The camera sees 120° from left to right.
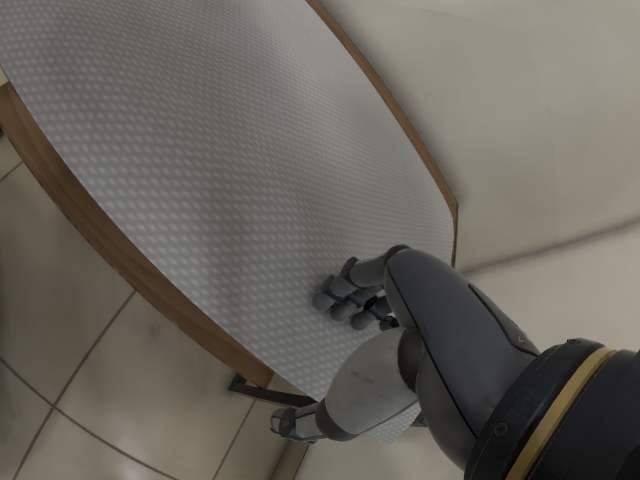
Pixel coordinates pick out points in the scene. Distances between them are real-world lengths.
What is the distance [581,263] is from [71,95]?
31.59 inches

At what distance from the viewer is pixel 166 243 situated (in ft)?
0.530

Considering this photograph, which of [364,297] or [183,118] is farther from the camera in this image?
[364,297]

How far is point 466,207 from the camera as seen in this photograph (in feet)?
1.964

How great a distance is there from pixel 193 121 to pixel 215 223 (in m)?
0.070

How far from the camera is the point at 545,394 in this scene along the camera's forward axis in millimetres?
46

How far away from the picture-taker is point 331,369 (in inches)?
8.66

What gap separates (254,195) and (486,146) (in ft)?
1.589

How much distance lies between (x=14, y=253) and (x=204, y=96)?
19.77 inches

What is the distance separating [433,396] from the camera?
0.237 feet

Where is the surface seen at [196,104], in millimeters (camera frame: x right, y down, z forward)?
(-84, -92, 182)

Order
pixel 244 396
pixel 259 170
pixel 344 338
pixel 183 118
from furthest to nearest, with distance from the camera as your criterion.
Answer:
pixel 244 396
pixel 344 338
pixel 259 170
pixel 183 118

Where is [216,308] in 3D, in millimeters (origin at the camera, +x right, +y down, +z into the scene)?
(-63, 42, 176)

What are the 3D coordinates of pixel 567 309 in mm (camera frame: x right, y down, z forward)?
(482, 135, 446)

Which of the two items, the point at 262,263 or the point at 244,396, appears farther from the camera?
the point at 244,396

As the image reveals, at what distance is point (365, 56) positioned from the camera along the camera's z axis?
46.7 cm

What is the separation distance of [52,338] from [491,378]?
2.002 feet

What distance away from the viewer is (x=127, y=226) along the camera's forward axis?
0.150 m

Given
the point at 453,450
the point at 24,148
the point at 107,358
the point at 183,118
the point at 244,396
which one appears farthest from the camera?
the point at 244,396

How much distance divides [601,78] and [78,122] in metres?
0.669

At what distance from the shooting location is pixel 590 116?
0.355m

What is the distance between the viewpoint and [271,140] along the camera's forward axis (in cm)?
22.4

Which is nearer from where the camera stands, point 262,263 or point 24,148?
point 262,263
